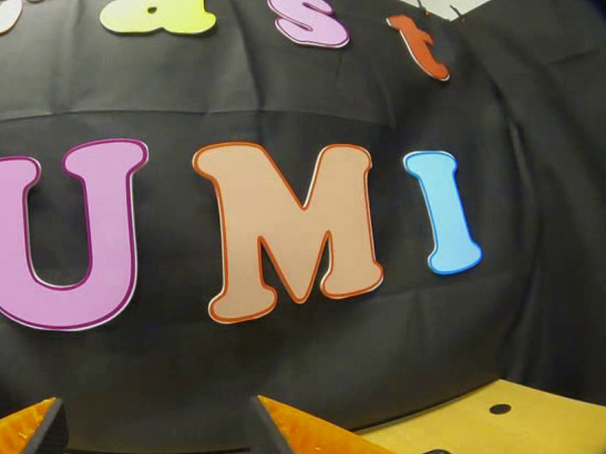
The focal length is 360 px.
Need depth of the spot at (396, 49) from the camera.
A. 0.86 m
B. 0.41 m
A

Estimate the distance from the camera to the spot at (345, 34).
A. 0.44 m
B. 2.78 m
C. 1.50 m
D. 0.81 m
D

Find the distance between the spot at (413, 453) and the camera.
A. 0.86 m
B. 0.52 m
B

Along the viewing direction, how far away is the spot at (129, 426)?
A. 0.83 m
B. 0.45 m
B

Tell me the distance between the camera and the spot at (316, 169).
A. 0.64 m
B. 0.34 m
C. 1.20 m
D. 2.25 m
A

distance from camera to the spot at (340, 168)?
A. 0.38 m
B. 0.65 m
B

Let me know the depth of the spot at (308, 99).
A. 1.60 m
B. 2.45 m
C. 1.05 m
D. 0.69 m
D

